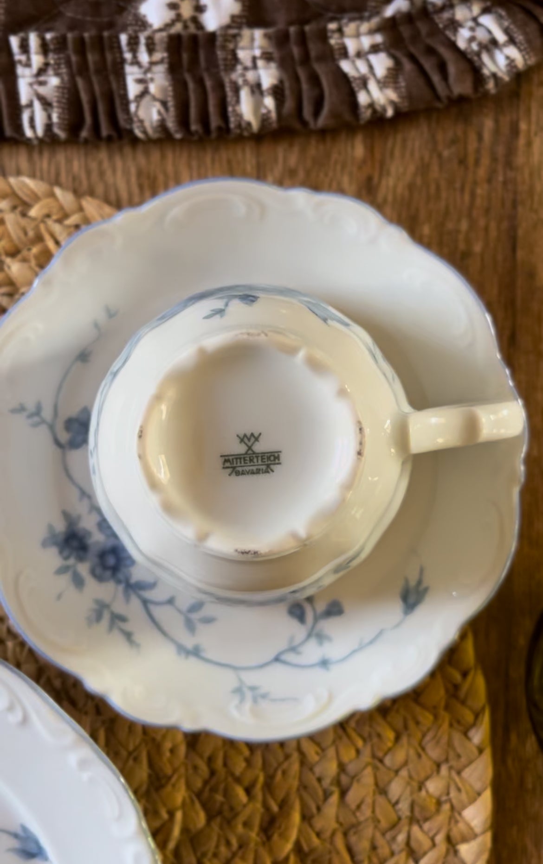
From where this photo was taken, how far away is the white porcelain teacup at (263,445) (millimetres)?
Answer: 332 mm
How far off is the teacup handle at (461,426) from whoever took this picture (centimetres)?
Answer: 32 cm
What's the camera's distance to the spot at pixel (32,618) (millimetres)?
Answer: 360 mm
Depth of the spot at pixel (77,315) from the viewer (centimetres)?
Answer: 37 cm
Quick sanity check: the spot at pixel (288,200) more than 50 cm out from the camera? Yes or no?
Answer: No
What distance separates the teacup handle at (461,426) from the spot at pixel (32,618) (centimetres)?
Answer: 14 cm
